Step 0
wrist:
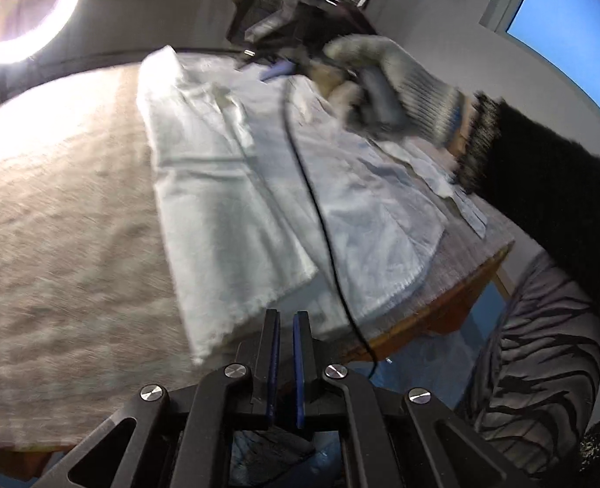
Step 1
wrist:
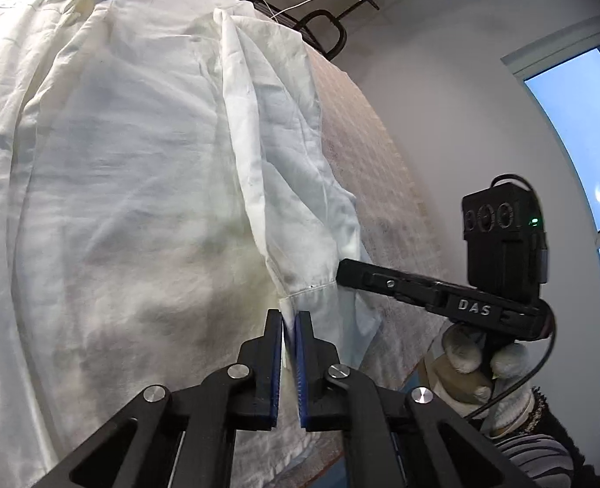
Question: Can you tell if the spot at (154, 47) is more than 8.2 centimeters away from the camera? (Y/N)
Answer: Y

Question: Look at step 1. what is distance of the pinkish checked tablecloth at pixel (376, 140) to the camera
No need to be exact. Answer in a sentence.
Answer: The pinkish checked tablecloth at pixel (376, 140) lies at roughly 51 centimeters from the camera.

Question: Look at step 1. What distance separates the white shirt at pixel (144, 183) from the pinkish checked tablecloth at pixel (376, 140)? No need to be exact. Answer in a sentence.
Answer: The estimated distance from the pinkish checked tablecloth at pixel (376, 140) to the white shirt at pixel (144, 183) is 50 centimeters.

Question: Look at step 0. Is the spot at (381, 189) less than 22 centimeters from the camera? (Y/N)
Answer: N

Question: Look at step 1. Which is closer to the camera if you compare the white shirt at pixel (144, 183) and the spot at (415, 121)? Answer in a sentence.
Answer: Depth-wise, of the white shirt at pixel (144, 183) and the spot at (415, 121), the nearer is the white shirt at pixel (144, 183).

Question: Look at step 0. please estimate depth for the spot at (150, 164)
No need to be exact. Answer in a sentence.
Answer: Measured from the camera, the spot at (150, 164) is 24 centimeters away.

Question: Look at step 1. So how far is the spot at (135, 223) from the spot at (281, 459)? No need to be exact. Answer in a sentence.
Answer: A string stretched from the spot at (135, 223) to the spot at (281, 459) would measure 14 centimeters.

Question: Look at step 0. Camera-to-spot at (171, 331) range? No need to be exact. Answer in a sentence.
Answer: The range from the camera to the spot at (171, 331) is 15 centimeters.

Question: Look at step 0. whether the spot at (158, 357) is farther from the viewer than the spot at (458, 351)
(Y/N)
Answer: N

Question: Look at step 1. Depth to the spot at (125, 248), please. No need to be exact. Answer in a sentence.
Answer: From the lens, the spot at (125, 248) is about 10 centimeters away.

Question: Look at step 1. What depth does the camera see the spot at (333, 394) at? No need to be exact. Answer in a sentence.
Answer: The distance from the camera to the spot at (333, 394) is 7 centimeters.

